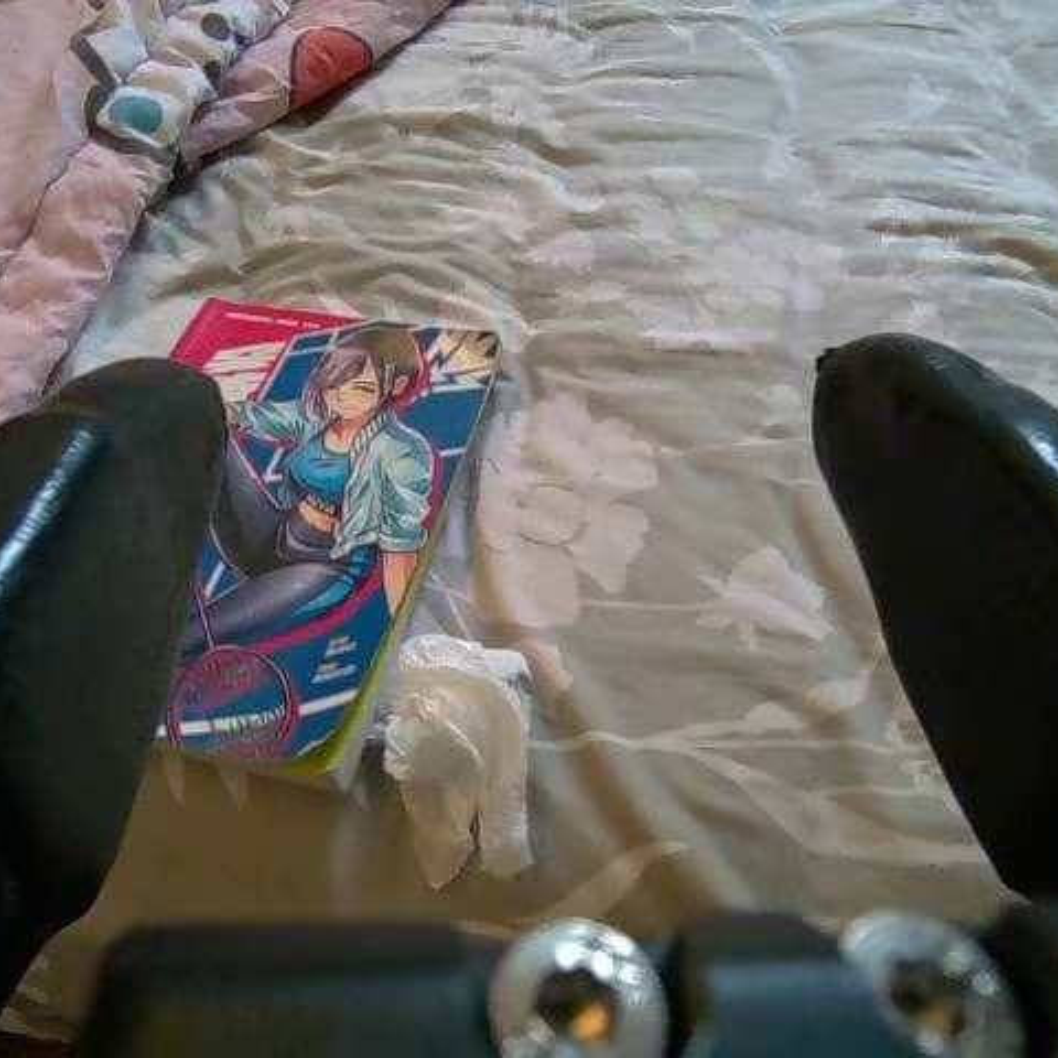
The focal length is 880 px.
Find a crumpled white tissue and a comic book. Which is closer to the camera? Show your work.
Crumpled white tissue: pixel (459, 748), depth ≈ 28.0 cm
Comic book: pixel (309, 541), depth ≈ 32.3 cm
Comparison: 28.0 < 32.3
Closer: crumpled white tissue
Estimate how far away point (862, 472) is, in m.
0.09
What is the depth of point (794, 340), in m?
0.40
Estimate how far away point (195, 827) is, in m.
0.28
